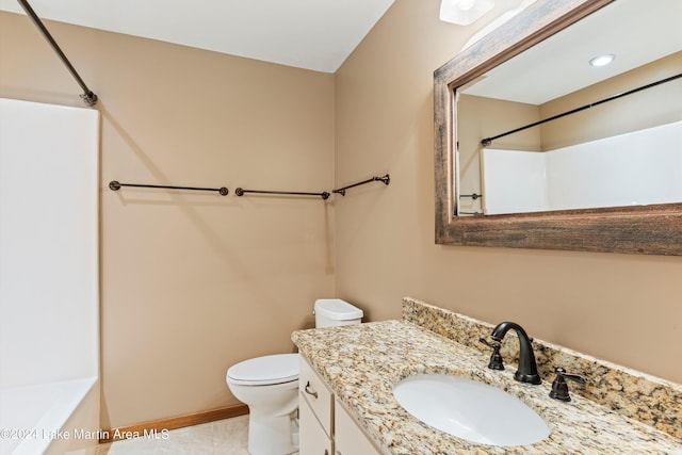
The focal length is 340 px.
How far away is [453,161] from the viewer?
132 cm

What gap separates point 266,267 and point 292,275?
0.19 m

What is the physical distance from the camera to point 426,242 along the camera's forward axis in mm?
1508

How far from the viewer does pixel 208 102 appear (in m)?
2.25

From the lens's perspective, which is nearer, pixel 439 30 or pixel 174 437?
pixel 439 30

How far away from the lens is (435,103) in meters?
1.40

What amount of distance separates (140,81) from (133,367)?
1.75 meters

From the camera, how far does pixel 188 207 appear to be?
219cm

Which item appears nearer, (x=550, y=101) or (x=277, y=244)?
(x=550, y=101)

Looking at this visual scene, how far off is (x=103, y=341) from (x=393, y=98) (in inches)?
84.6

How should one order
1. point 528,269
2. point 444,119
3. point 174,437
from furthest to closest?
point 174,437 > point 444,119 > point 528,269

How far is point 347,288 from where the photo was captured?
2311 mm

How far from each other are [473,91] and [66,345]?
2412 millimetres

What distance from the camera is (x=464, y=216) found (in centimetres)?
127

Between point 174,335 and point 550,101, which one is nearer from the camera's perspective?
point 550,101

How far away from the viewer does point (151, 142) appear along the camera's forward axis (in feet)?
6.93

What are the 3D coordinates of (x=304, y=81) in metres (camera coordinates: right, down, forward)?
(-0.27, -1.09, 2.51)

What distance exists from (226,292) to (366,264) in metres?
0.96

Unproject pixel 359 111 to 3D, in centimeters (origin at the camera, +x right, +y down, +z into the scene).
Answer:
(12, -74, 216)

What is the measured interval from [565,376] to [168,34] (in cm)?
256

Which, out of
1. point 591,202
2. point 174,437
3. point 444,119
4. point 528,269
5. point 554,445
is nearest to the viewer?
point 554,445

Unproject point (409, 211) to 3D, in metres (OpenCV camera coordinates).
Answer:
(0.33, -0.08, 1.62)

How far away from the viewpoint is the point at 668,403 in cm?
69
